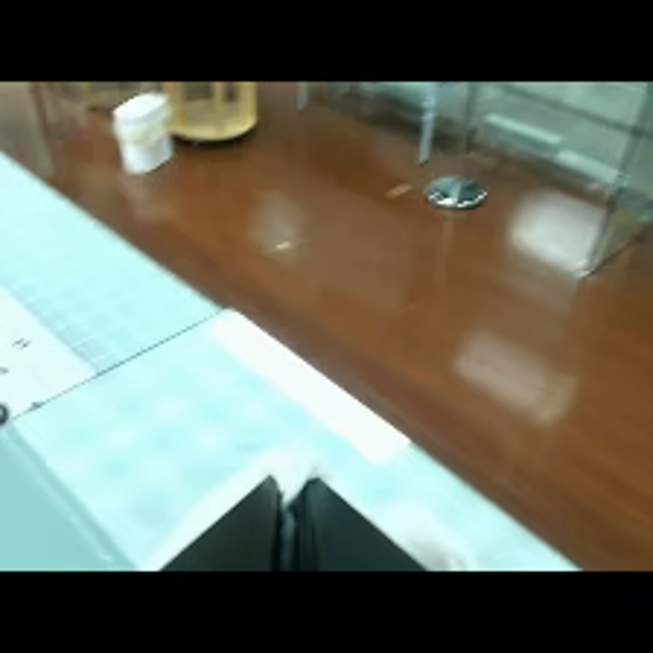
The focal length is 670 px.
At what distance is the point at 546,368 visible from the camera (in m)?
1.605

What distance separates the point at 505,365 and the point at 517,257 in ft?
1.576

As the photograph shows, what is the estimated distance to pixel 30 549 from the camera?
736 millimetres

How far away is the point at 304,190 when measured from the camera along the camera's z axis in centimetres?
224.0

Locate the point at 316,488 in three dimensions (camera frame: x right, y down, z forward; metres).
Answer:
(0.009, 0.034, 0.180)

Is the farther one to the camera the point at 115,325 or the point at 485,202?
the point at 485,202

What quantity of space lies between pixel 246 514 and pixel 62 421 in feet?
2.519

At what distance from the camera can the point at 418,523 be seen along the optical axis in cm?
75.8

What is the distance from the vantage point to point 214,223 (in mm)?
2098

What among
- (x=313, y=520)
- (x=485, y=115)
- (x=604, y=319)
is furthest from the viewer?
(x=485, y=115)

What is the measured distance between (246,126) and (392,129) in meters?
0.561

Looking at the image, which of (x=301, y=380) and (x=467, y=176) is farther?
(x=467, y=176)

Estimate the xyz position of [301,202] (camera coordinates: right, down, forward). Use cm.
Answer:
(5.9, -52.5, 218.5)

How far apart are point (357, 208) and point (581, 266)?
69.9cm

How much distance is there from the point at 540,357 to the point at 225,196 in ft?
3.742

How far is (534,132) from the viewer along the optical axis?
95.18 inches

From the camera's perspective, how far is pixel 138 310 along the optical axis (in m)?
1.040

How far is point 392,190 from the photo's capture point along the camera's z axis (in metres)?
2.238

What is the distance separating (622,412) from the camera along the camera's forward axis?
1499 mm

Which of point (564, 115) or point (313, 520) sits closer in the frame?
point (313, 520)

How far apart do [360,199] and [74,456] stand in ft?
5.234

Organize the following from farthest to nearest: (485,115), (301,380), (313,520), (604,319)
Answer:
(485,115) > (604,319) > (301,380) > (313,520)

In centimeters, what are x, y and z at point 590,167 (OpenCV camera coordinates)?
(105.4, -67.1, 230.5)
